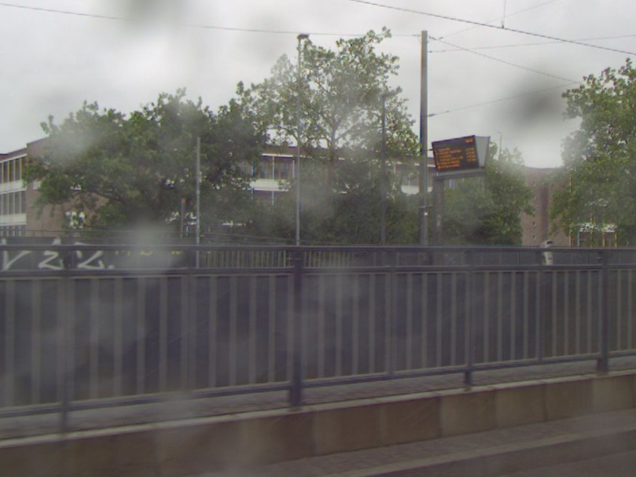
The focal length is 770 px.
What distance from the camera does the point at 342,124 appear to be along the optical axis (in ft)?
125

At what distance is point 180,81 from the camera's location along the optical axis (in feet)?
109

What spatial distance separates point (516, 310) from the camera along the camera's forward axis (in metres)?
5.85

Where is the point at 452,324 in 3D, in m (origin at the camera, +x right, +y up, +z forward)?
(0.96, -0.59, 5.56)

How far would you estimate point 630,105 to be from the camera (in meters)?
43.3

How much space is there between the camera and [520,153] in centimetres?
4332

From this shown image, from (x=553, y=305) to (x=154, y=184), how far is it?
31647 mm

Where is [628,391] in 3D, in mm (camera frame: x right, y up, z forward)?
(2507, -1189, 6286)

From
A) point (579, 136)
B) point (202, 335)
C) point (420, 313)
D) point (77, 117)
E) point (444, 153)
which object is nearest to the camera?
point (202, 335)

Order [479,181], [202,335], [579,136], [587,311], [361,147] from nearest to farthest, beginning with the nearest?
1. [202,335]
2. [587,311]
3. [361,147]
4. [479,181]
5. [579,136]

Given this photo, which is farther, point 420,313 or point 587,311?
point 587,311

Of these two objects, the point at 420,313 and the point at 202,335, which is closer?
the point at 202,335

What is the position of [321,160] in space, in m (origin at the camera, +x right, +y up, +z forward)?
(0.14, 3.48, 36.06)

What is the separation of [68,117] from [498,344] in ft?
101

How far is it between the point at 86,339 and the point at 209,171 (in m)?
32.9

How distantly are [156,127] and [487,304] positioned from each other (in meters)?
29.7

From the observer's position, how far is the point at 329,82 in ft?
123

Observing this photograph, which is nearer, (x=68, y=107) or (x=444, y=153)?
(x=444, y=153)

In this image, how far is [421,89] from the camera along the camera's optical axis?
38626 millimetres

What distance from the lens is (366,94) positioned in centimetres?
3423

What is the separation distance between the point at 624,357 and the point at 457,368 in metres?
1.75

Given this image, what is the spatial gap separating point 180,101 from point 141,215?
519cm

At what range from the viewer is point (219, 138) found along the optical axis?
3396 cm
